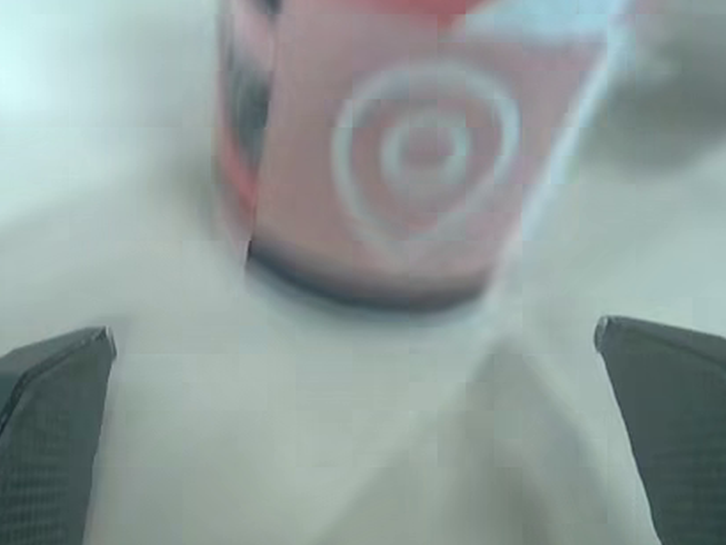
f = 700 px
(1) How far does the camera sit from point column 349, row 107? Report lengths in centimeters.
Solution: Roughly 9.4 centimeters.
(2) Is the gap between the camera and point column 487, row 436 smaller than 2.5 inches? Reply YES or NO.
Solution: NO.
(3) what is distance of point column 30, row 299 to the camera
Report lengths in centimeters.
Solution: Roughly 11.4 centimeters.
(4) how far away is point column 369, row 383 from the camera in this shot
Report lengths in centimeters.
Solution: Roughly 11.7 centimeters.
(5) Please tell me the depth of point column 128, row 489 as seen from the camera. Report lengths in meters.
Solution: Roughly 0.092 meters.
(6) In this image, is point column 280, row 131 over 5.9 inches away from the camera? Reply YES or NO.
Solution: NO.
